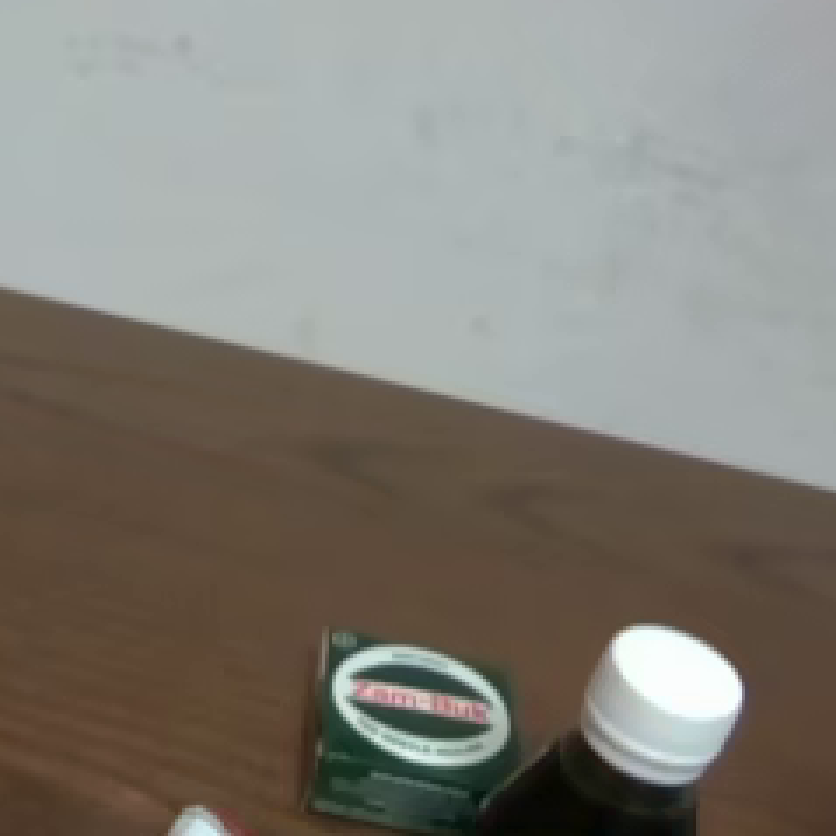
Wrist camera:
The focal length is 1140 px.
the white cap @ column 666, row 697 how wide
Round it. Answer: 3 centimeters
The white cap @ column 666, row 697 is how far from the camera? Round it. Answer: 23 centimeters
